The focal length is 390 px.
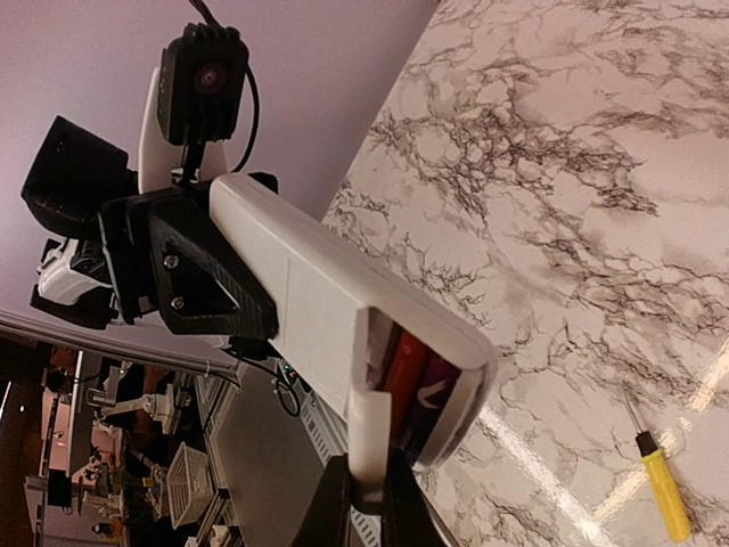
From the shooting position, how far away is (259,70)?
0.653 meters

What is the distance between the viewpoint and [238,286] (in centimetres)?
13.8

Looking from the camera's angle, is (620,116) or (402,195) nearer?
(620,116)

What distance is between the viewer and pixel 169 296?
168 mm

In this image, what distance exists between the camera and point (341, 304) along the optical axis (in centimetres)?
10.6

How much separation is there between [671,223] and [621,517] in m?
0.255

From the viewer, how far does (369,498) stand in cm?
7.9

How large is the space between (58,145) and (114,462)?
12.478 ft

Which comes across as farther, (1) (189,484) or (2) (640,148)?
(1) (189,484)

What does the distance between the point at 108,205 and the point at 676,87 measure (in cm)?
47.5

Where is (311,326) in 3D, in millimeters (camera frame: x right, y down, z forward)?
(-14, 17, 120)

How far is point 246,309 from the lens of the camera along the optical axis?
140 mm

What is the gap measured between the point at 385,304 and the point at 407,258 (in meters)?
0.450

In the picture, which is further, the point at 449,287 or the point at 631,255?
the point at 449,287

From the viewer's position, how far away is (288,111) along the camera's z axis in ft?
2.333

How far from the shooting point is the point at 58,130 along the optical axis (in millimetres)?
176

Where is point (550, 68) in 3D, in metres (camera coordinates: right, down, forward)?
(0.244, -0.253, 0.406)
